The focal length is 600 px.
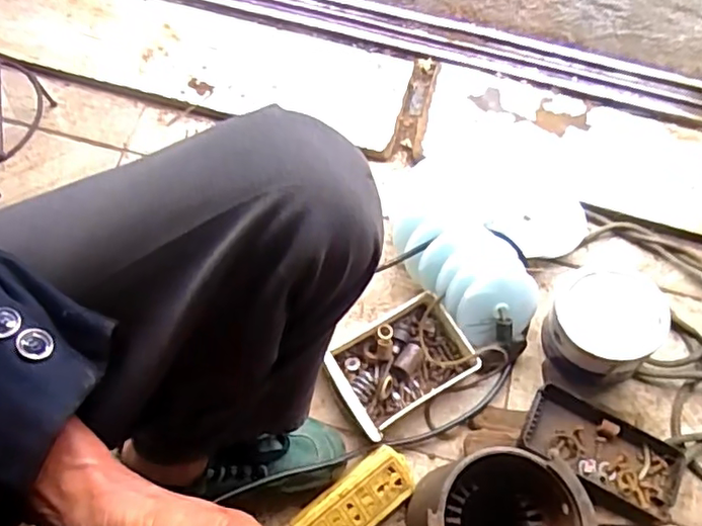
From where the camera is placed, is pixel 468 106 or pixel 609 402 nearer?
pixel 609 402

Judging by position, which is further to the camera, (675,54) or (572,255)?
(675,54)

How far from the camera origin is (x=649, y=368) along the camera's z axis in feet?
2.652

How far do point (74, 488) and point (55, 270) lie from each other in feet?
0.392

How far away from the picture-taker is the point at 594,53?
1.019 m

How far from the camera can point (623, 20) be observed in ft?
3.370

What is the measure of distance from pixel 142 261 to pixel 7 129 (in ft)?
2.351

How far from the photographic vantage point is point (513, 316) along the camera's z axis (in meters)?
0.784

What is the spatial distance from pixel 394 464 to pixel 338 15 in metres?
0.720

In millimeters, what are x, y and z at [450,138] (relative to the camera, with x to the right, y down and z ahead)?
(148, -188, 909)

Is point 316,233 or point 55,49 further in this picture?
point 55,49

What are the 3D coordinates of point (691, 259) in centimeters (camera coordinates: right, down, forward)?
(48.3, -0.5, 88.3)

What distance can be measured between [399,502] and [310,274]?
18.82 inches

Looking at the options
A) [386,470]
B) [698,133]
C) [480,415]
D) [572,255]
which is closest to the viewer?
[386,470]

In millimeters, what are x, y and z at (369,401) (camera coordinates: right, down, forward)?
(22, 171, 745)

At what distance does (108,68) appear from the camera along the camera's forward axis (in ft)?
3.041

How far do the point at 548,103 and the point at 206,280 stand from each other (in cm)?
80.2

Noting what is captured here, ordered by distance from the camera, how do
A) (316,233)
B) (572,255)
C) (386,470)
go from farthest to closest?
1. (572,255)
2. (386,470)
3. (316,233)

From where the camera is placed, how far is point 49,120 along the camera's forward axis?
0.900 m

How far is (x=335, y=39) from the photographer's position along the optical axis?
99.4 cm

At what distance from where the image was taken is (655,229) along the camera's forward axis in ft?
2.909

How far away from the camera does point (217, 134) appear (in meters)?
0.324

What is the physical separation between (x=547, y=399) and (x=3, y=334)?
63.7cm
